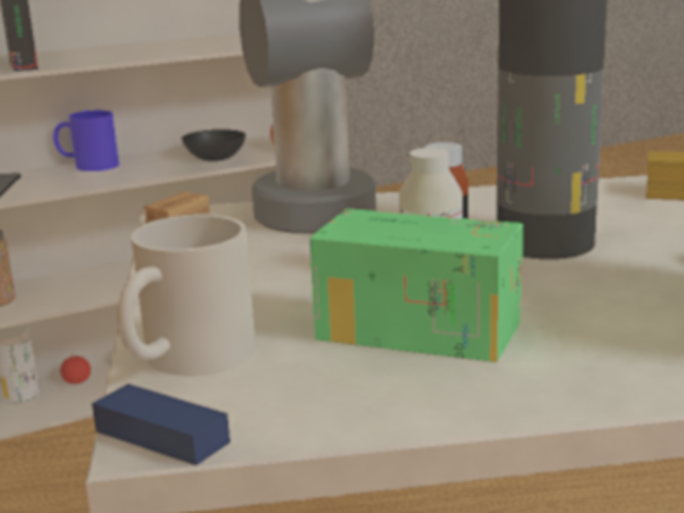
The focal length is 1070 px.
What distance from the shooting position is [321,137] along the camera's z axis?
97.7 centimetres

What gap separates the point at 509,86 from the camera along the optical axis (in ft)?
2.845

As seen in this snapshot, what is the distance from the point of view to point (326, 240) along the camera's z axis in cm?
73.1

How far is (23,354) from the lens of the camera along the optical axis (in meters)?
2.152

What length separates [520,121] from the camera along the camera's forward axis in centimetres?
86.7

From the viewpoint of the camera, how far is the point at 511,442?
62.4 cm

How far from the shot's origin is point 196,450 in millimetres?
606

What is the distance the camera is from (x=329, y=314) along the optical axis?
0.750m

